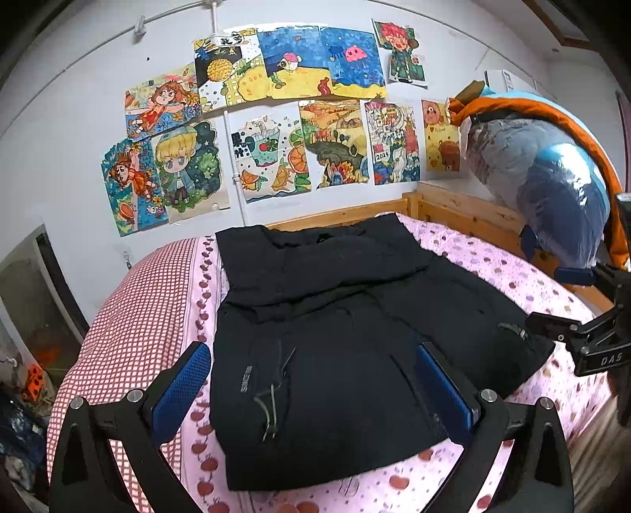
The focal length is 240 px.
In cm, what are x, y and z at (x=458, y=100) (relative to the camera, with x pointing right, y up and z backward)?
(52.2, 61.8, -58.0)

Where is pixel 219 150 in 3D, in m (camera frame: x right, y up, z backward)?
(-0.335, 0.451, -0.764)

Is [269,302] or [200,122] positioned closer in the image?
[269,302]

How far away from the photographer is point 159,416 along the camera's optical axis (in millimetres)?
60

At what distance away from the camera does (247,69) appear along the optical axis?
63.2 cm

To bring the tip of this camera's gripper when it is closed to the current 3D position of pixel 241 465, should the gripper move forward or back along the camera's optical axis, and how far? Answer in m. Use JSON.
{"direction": "forward", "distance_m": 0.031}

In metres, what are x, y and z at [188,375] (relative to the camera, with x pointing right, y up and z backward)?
(-0.051, -0.042, -0.087)

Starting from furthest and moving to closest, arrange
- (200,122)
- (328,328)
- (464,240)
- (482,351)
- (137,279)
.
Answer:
(200,122) → (464,240) → (137,279) → (328,328) → (482,351)

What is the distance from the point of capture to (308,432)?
0.182 meters

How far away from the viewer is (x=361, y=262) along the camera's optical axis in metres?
0.493

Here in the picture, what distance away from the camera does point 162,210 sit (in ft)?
2.587

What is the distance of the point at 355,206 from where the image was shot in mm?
943

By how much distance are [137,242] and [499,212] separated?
4.393 ft

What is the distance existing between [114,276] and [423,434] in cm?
118.2

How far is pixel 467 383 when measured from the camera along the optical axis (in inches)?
2.78

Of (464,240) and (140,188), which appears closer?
(464,240)

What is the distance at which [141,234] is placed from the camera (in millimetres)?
799

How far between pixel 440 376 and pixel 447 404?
12 mm

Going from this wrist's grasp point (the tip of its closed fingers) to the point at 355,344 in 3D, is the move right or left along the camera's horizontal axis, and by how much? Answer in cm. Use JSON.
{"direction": "right", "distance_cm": 5.7}

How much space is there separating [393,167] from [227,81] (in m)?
0.773

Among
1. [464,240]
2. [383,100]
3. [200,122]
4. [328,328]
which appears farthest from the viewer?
[383,100]

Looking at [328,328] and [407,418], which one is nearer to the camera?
[407,418]

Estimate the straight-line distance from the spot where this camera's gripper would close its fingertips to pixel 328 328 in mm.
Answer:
236

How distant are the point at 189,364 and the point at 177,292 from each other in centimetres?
39.6

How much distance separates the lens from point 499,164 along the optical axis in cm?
48.1

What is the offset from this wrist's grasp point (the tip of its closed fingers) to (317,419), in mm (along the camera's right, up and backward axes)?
(6, -94, -60)

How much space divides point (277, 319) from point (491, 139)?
0.727 metres
